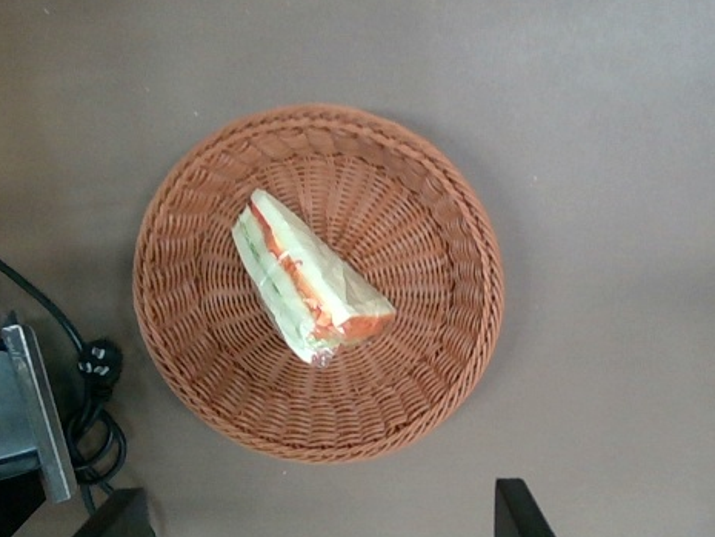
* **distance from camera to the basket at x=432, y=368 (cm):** 51
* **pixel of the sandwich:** x=306, y=282
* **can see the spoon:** No.
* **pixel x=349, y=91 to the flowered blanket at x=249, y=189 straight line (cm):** Not found.
